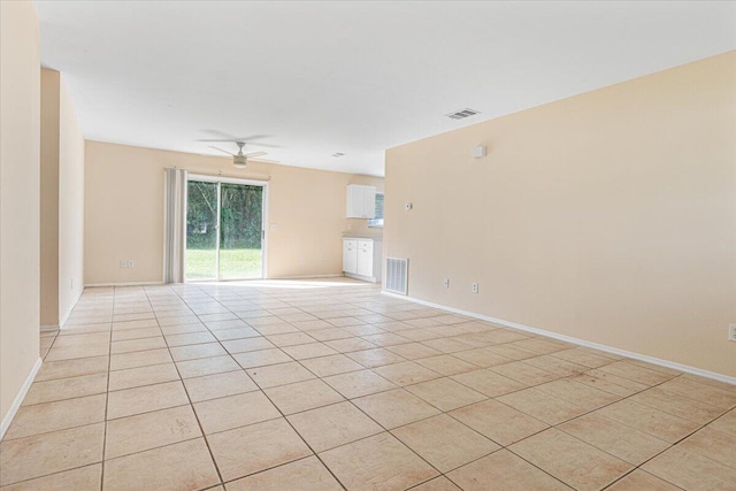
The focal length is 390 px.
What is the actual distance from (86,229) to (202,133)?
8.59ft

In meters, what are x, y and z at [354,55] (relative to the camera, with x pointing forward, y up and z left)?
(3.03, 1.48, 0.10)

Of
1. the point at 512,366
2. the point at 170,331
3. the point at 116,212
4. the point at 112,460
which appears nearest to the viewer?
the point at 112,460

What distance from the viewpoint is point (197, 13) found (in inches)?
98.0

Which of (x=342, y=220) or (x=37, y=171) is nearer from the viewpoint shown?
(x=37, y=171)

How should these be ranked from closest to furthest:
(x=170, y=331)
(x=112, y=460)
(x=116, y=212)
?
(x=112, y=460) → (x=170, y=331) → (x=116, y=212)

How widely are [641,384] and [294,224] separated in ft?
21.9

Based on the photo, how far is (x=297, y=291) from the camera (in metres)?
6.40

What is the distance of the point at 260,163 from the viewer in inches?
304

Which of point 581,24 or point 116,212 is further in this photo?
point 116,212

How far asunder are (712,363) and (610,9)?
8.47 feet

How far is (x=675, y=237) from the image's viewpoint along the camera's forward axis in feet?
9.93

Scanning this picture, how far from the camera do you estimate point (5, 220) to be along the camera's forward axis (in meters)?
1.88

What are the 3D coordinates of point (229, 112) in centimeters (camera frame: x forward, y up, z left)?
(453, 156, 162)

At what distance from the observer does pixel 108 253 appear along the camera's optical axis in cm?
644

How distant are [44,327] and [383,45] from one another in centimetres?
390

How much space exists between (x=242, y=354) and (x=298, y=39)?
7.98ft

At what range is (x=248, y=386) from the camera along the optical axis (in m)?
2.46

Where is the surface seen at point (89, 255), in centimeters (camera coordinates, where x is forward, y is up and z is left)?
(629, -17, 454)

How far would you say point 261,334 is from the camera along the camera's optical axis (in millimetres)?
3711

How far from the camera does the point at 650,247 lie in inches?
125

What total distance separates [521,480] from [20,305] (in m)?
2.73

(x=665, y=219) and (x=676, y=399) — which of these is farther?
(x=665, y=219)
